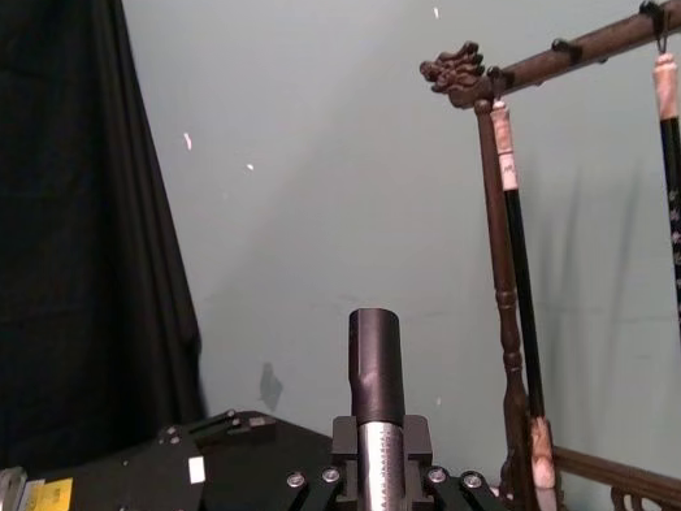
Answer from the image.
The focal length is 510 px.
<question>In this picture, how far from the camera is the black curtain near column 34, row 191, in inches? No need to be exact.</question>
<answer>33</answer>
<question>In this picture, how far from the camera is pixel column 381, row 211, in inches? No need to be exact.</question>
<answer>21</answer>
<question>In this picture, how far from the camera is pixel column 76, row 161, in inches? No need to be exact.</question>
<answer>35</answer>
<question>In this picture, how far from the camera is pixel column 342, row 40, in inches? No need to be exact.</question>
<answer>21</answer>
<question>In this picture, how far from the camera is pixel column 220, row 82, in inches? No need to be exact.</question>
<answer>29</answer>
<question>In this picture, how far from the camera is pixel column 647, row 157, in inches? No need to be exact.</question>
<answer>13</answer>
